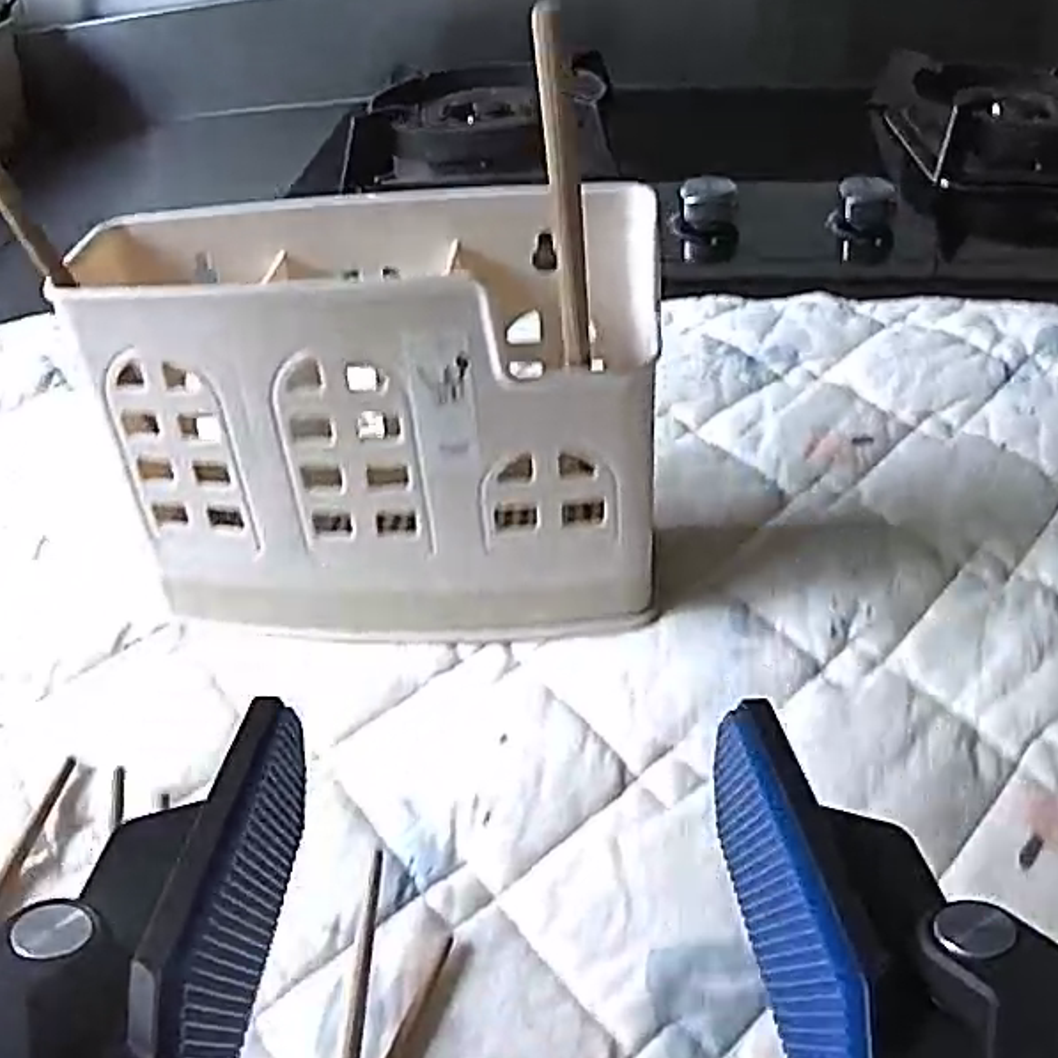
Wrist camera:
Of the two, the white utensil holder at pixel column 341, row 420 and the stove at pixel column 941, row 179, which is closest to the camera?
The white utensil holder.

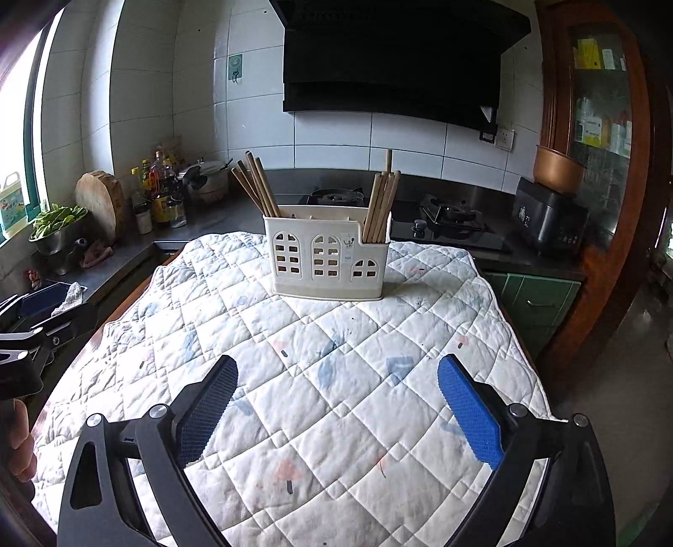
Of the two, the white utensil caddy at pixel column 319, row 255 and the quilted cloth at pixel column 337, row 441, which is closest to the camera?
The quilted cloth.

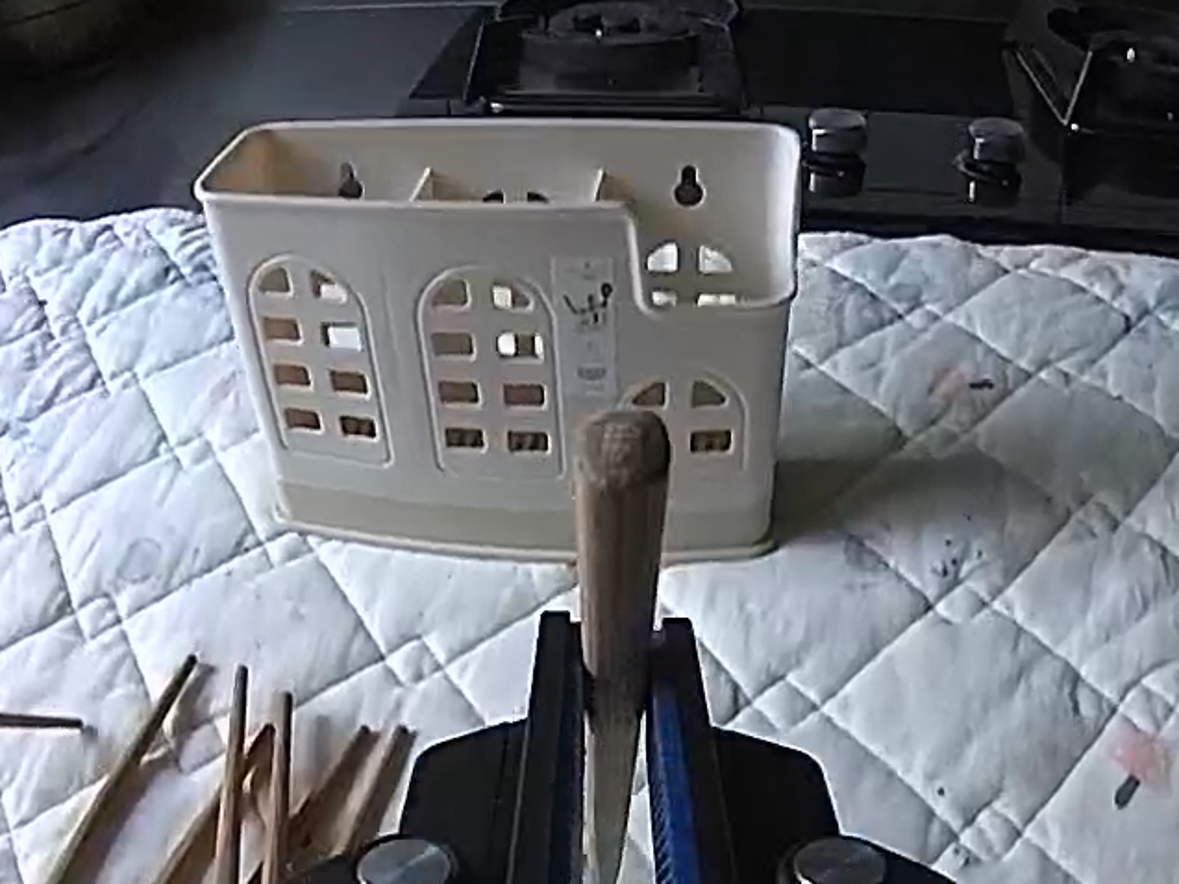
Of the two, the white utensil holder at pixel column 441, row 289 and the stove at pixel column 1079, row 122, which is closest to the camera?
The white utensil holder.

